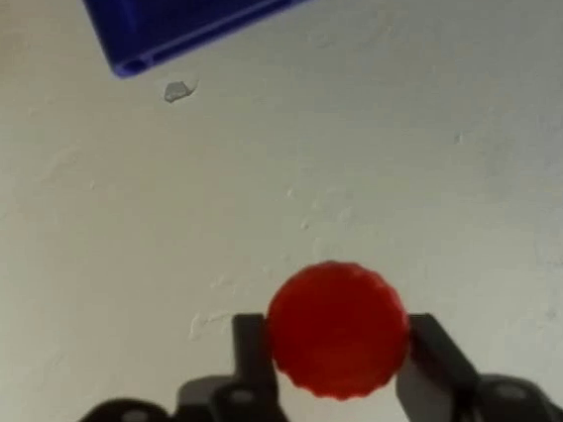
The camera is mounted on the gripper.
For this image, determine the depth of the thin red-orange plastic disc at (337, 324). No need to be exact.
The thin red-orange plastic disc at (337, 324) sits about 6 inches away.
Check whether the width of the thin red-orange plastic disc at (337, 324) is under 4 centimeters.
yes
